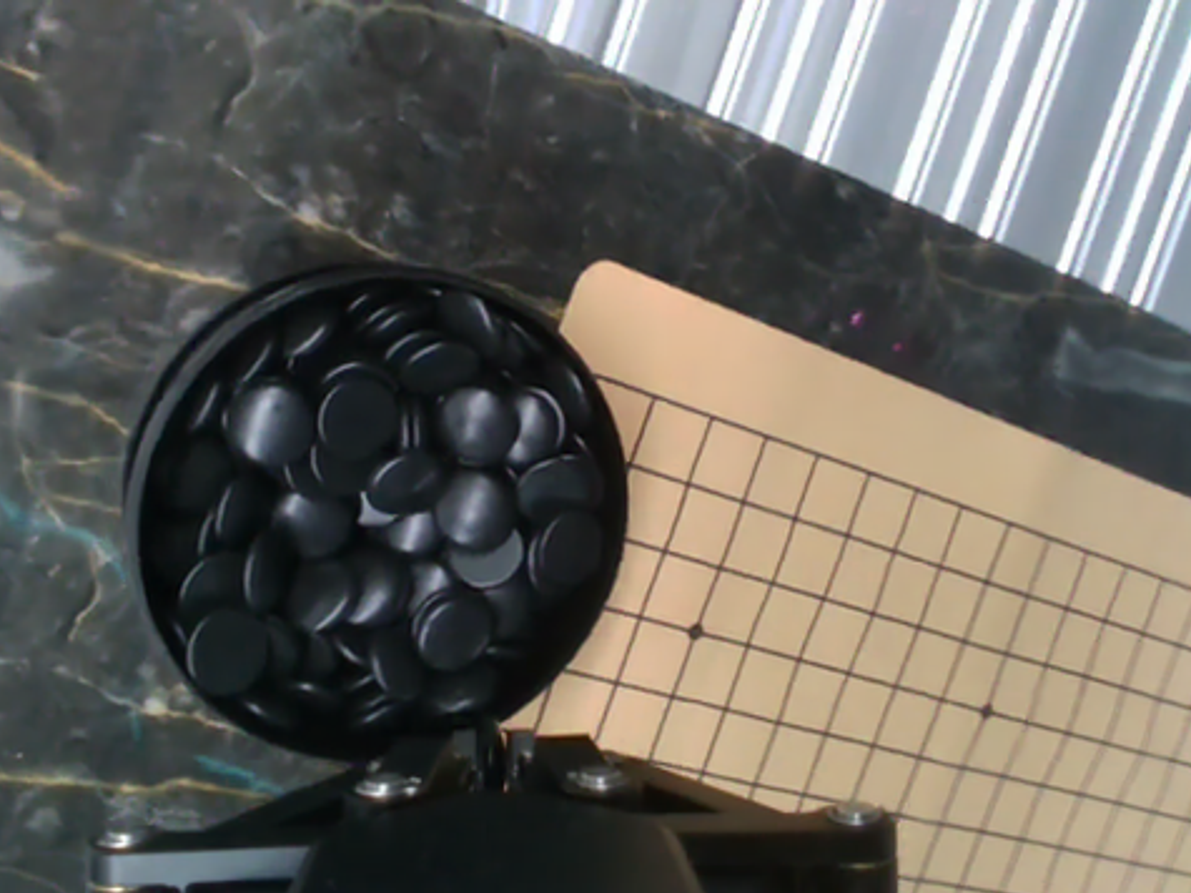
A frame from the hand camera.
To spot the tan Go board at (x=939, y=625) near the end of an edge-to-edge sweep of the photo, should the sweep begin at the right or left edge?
left
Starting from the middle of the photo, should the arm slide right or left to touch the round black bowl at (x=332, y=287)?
left
